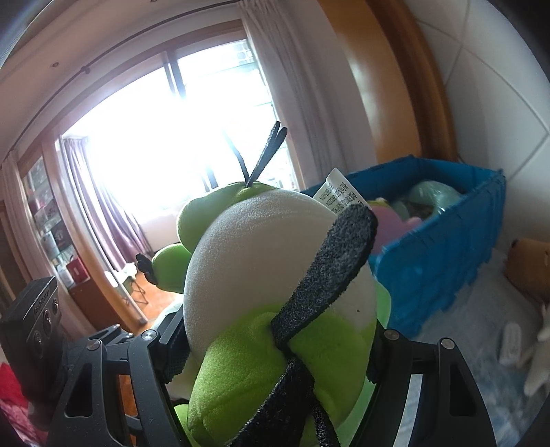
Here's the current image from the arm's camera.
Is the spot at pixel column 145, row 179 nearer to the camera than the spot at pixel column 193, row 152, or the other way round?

Between the spot at pixel column 193, row 152 and the spot at pixel column 145, row 179, the one closer to the camera is the spot at pixel column 193, row 152.

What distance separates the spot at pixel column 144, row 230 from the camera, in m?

Looking through the camera, the spot at pixel column 144, row 230 is about 3.41 meters away.

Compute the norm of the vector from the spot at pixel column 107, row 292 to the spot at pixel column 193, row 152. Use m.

The actual distance between the spot at pixel column 107, row 292 and the spot at pixel column 193, row 152 is close to 1.61 meters.

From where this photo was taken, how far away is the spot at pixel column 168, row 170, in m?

As far as I can tell, the spot at pixel column 168, row 170 is 2.86 meters from the camera.

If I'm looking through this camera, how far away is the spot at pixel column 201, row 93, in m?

The spot at pixel column 201, row 93 appears at a camera distance of 1.29 meters.

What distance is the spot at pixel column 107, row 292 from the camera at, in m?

Measured from the camera, the spot at pixel column 107, row 292 is 1.61 meters away.

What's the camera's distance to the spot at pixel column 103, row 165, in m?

The camera depth at the spot at pixel column 103, row 165 is 2.40 meters.

